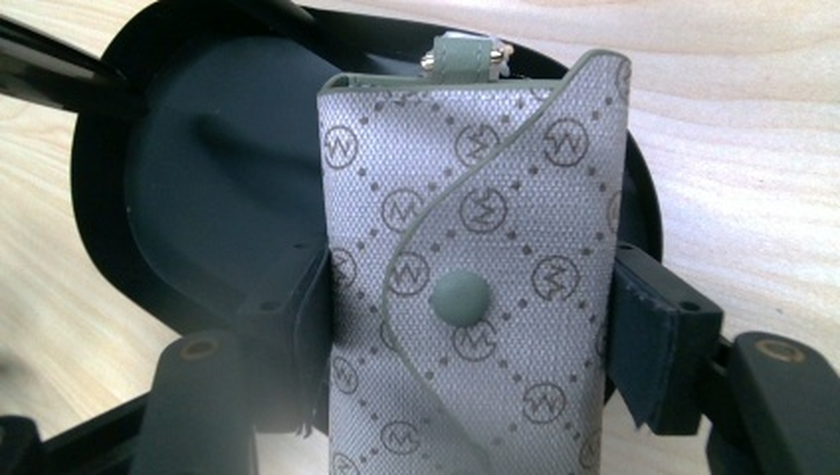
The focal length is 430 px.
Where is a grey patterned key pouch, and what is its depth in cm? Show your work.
Location: (474, 161)
Edge pixels: (333, 256), (613, 256)
Span in the image = 613 - 333 = 280 px
Actual span ≈ 4.8 cm
Depth = focal length · actual span / span in the image = 430 · 4.8 / 280 = 7.4 cm
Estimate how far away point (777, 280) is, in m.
0.131
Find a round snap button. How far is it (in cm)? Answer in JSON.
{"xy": [458, 299], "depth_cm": 7.0}
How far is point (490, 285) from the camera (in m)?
0.071
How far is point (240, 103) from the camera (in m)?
0.224
